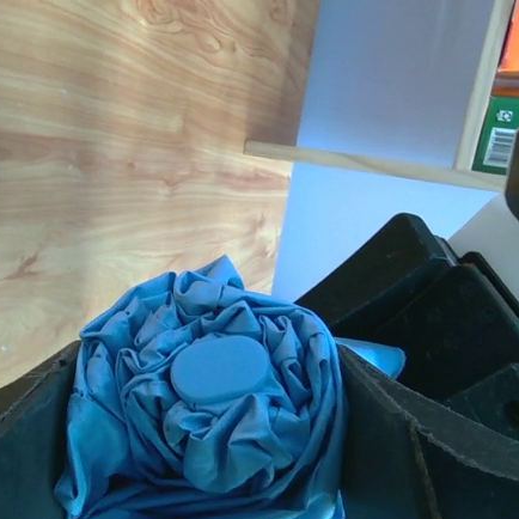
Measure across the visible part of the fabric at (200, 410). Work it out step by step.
Actual span: about 6.3 cm
Opposite edges: (68, 435), (341, 384)
Apparent span = sqrt((341 - 68)^2 + (435 - 384)^2) = 278 px
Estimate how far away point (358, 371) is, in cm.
12.0
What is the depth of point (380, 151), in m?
0.696
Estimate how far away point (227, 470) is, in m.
0.107
